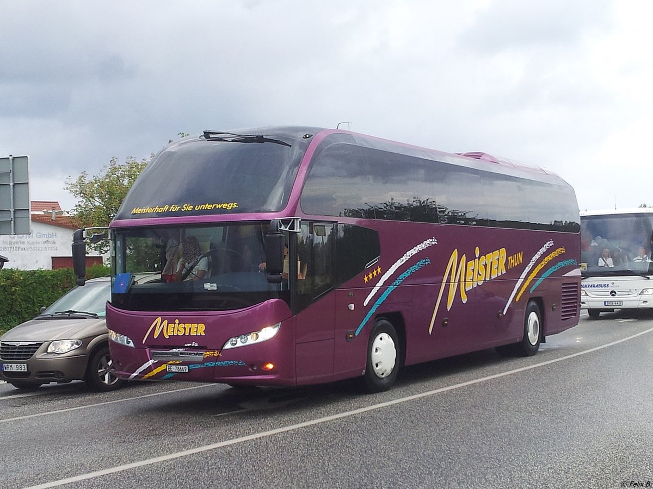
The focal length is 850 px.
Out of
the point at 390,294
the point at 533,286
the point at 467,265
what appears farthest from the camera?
the point at 533,286

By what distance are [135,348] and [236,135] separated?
9.29 feet

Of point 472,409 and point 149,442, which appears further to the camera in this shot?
point 472,409

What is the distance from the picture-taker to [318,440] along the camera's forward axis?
7883mm

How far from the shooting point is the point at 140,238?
10.2 m

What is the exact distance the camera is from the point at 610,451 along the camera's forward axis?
285 inches

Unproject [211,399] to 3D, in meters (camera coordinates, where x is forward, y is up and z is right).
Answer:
(11.22, -2.04, -1.51)

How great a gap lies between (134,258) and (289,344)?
222 cm

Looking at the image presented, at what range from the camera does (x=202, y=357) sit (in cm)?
948

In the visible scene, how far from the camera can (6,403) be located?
11.4 metres

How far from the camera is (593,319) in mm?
25969

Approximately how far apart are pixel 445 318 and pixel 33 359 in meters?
6.02

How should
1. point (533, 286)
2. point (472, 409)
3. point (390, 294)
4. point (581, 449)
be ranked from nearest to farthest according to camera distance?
1. point (581, 449)
2. point (472, 409)
3. point (390, 294)
4. point (533, 286)

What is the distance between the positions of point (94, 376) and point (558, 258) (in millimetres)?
9677

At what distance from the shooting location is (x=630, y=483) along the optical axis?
612 cm

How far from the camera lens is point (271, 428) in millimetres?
8672

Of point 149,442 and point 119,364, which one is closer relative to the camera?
point 149,442

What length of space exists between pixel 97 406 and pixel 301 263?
131 inches

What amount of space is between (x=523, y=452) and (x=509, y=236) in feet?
27.3

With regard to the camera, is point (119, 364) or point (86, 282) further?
point (86, 282)

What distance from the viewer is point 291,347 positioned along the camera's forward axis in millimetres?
9641

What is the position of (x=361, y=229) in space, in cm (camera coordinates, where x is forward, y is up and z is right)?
(1102, 20, 45)

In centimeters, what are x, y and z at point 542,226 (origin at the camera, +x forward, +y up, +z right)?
(1659, 35, 420)
